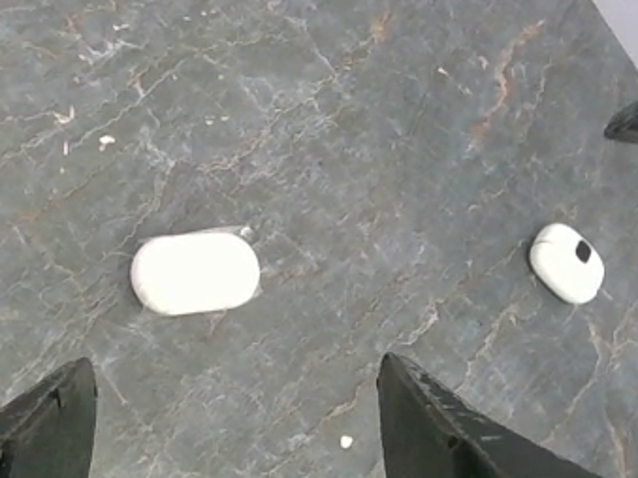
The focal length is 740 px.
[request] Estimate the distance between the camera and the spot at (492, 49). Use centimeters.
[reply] roughly 58.9cm
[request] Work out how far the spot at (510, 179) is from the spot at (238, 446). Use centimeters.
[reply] roughly 29.1cm
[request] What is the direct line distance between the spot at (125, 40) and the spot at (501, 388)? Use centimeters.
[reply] roughly 30.4cm
